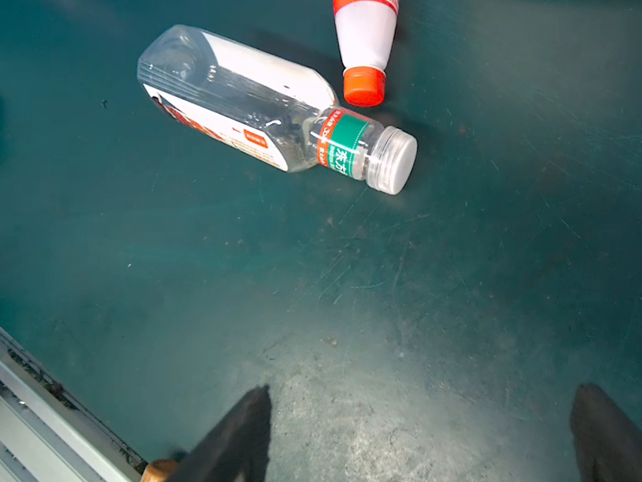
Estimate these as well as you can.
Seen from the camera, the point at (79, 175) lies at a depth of 435 millimeters.
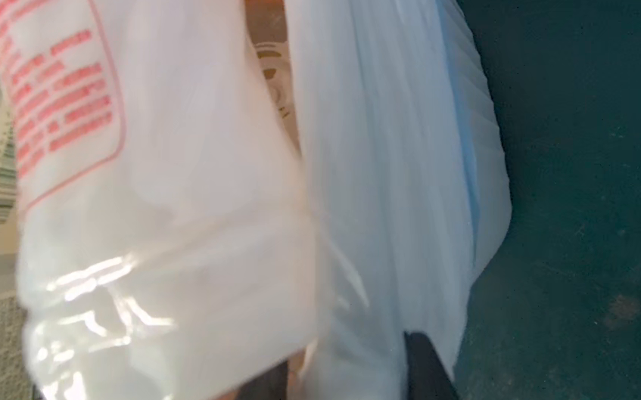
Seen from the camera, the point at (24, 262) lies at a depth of 92 millimeters.
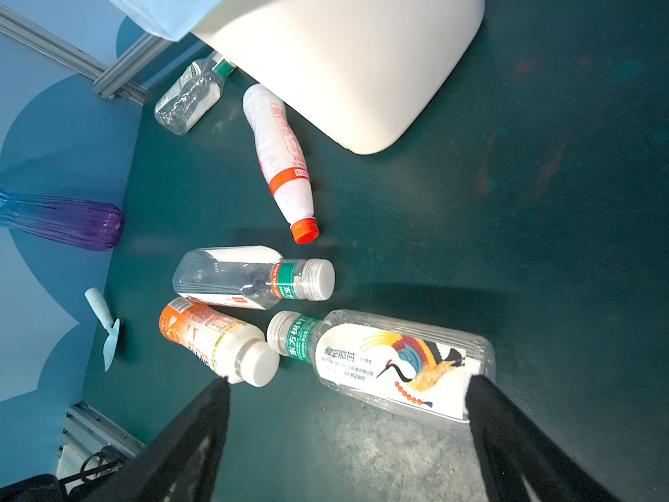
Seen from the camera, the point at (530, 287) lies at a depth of 213 millimeters.
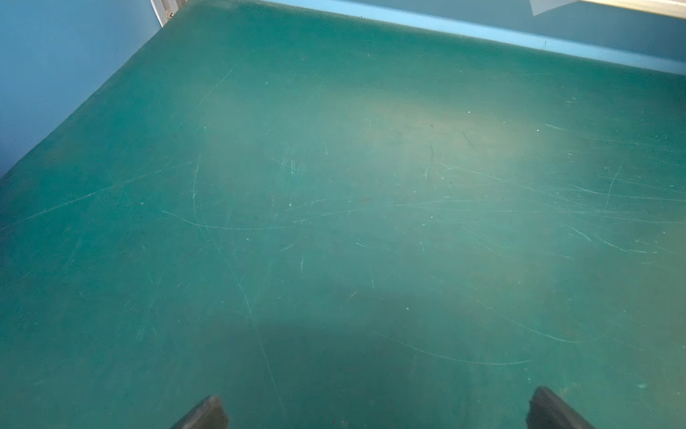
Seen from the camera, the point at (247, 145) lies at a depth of 232 millimeters.
